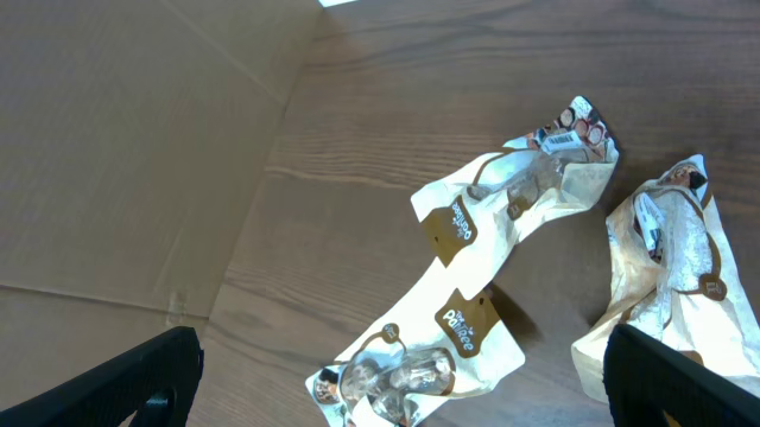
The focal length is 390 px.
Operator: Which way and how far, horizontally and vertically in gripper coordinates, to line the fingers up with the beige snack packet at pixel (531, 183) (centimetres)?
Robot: 15.3 centimetres right; 7.4 centimetres down.
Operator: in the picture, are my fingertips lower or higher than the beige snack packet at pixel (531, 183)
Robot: Lower.
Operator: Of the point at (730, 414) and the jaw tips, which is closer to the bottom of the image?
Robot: The point at (730, 414).
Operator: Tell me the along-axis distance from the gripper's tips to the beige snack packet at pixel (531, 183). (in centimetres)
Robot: ~30.0 centimetres.
